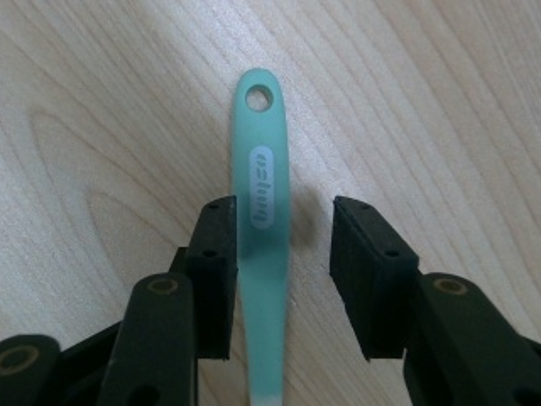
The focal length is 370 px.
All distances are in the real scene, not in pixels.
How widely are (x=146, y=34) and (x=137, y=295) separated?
79mm

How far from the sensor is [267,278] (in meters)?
0.111

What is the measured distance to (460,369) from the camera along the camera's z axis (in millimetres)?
53

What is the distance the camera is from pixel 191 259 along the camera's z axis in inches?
2.73

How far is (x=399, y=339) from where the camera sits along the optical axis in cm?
7.7

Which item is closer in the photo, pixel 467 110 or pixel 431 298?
pixel 431 298

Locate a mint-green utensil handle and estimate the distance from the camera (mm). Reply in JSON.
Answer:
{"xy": [264, 210], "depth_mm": 104}

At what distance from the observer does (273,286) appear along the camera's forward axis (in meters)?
0.115

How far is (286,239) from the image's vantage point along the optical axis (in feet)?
0.378

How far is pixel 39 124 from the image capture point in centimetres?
10.6

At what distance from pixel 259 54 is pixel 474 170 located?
8.1cm

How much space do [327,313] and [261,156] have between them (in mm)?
59

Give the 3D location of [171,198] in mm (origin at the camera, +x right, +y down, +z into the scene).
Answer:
(-31, -1, 115)

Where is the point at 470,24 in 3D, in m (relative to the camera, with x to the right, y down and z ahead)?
(0.063, -0.056, 0.118)

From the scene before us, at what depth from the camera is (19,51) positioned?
102mm

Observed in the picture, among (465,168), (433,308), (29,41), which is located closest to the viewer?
(433,308)

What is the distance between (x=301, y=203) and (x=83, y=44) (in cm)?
8.1

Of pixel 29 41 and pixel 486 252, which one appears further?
pixel 486 252
